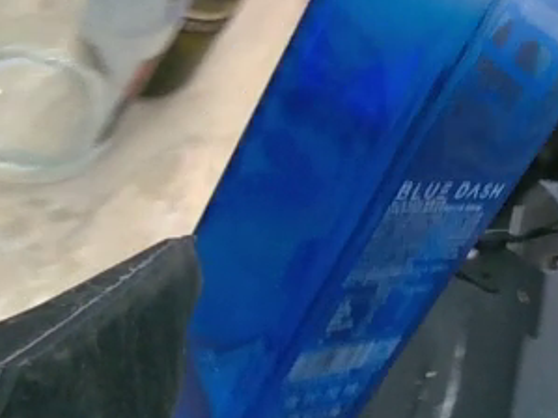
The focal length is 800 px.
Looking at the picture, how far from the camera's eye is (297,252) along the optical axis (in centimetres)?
22.7

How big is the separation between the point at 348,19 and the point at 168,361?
0.099 m

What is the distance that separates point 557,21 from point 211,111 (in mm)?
399

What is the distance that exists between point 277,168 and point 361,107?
0.110ft

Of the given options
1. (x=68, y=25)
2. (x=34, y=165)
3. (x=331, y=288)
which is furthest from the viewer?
(x=34, y=165)

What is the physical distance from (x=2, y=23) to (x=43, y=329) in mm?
320

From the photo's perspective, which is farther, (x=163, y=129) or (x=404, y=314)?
(x=163, y=129)

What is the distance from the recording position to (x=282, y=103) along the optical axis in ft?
0.727

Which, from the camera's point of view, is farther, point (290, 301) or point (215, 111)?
point (215, 111)

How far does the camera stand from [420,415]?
1.670 feet

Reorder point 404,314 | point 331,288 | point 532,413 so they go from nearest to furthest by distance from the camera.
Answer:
point 331,288 < point 404,314 < point 532,413

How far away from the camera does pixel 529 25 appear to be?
0.185m

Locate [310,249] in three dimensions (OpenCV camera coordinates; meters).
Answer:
(0.009, 0.011, 0.223)

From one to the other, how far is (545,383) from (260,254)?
0.397 meters

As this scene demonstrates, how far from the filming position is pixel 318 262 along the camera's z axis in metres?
0.223

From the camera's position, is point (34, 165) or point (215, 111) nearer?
point (34, 165)

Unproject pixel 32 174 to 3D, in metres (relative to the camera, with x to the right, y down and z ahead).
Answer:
(-0.129, -0.021, 0.480)

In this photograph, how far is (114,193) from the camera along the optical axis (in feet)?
1.660

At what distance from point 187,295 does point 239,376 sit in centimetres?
10.4

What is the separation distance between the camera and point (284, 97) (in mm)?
221

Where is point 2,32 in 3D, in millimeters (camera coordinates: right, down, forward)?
(-124, -83, 404)

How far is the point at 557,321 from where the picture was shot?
0.599m

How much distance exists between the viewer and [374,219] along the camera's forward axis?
0.695 feet
